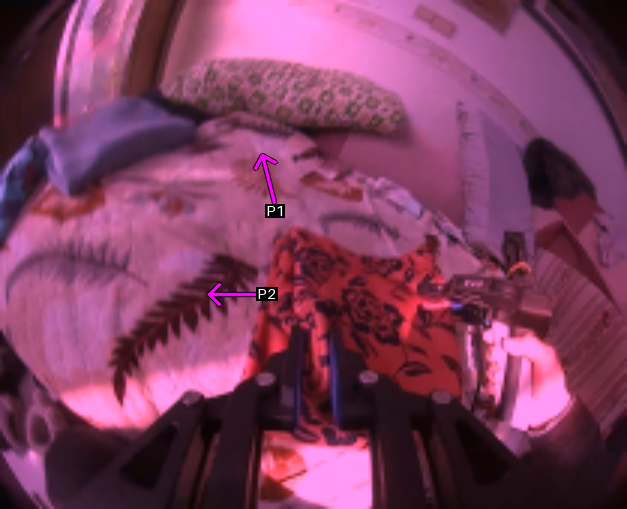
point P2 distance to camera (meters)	0.231
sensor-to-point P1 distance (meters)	0.488
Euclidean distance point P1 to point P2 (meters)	0.381
